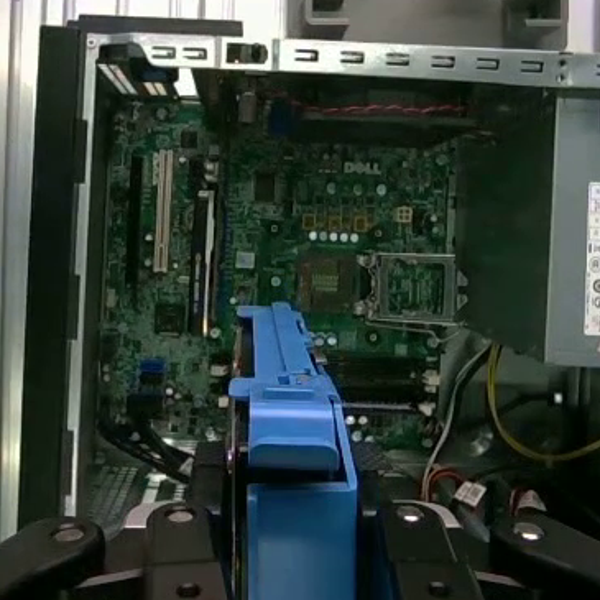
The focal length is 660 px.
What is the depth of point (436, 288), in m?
0.468
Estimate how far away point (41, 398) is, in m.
0.312
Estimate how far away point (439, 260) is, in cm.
46.6
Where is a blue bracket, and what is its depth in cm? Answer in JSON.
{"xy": [301, 518], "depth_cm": 12.6}
